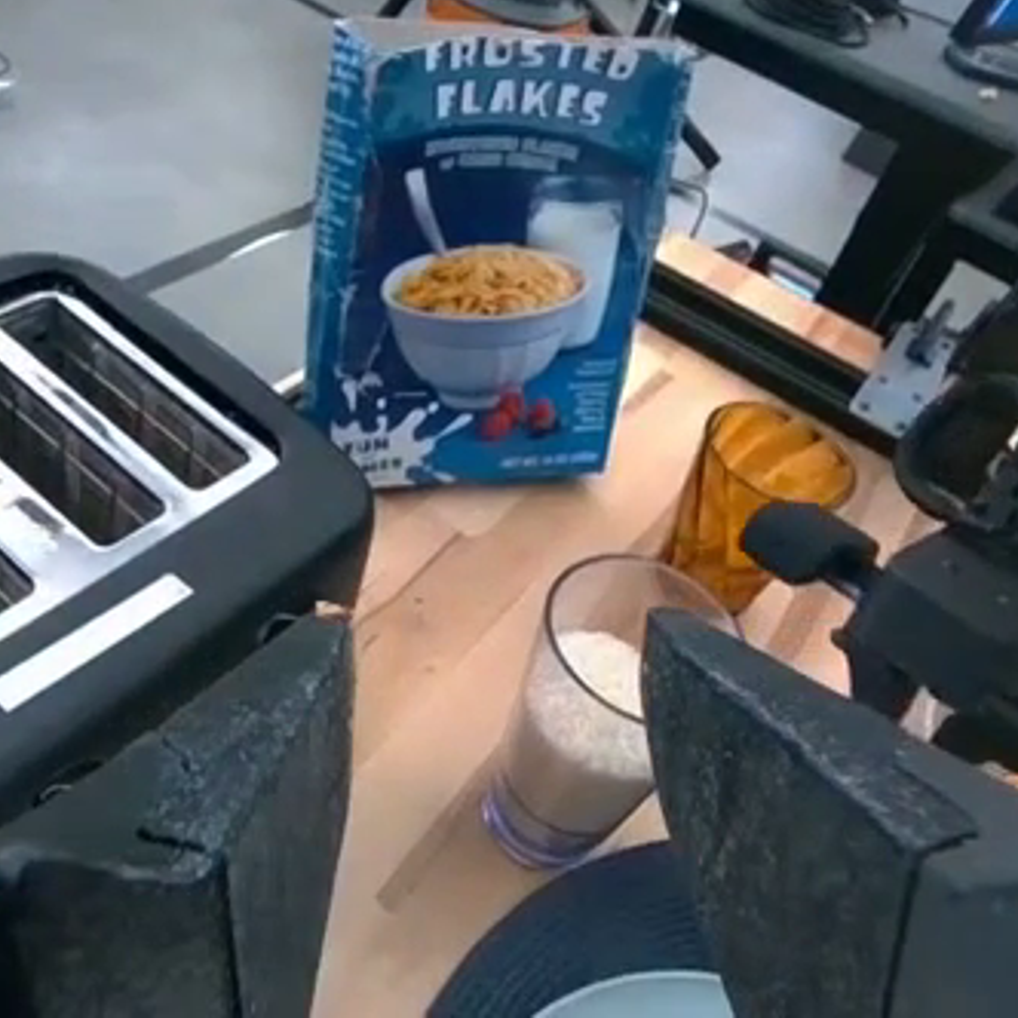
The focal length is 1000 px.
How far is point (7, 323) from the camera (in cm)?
43.3
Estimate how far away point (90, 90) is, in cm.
280.3
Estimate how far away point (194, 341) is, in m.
0.436
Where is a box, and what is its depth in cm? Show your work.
Pixel: (501, 139)
Endpoints: (477, 478), (512, 32)
Size in the image = √((512 − 477)² + (478 − 32)²) = 447 px
True size ≈ 26.1 cm
Depth = focal length × true size ÷ size in the image = 1000 × 26.1 ÷ 447 = 58.4 cm
